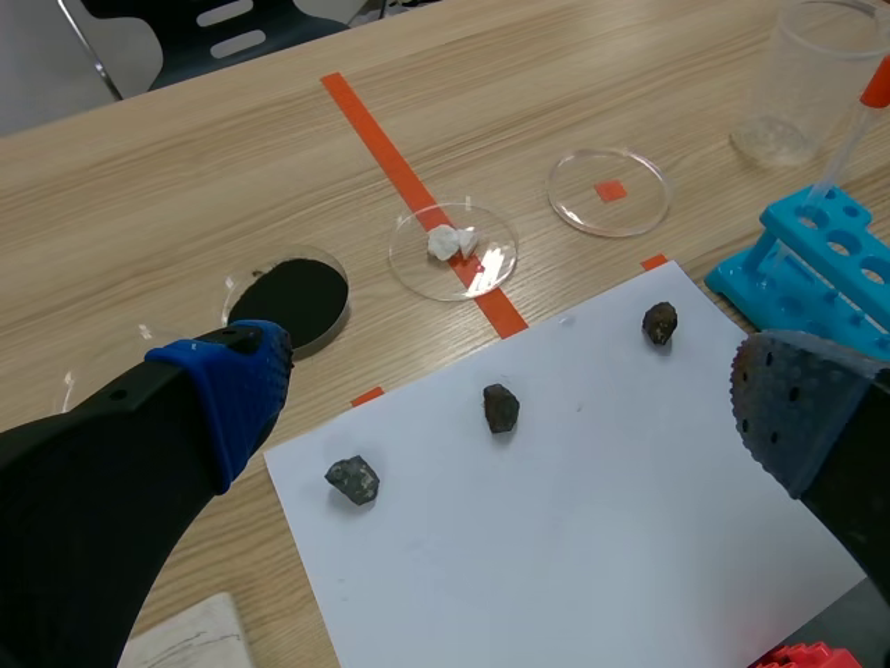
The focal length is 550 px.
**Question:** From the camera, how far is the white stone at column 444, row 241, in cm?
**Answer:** 37.5

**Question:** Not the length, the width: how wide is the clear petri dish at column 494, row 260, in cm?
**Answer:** 9.1

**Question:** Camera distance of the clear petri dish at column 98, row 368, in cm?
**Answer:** 34.3

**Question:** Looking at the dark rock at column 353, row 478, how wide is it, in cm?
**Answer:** 1.9

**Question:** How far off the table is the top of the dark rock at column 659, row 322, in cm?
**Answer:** 2.1

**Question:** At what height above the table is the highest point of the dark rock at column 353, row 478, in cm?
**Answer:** 2.2

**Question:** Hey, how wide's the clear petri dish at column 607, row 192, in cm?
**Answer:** 9.4

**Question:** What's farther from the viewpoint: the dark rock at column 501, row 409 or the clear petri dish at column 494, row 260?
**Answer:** clear petri dish

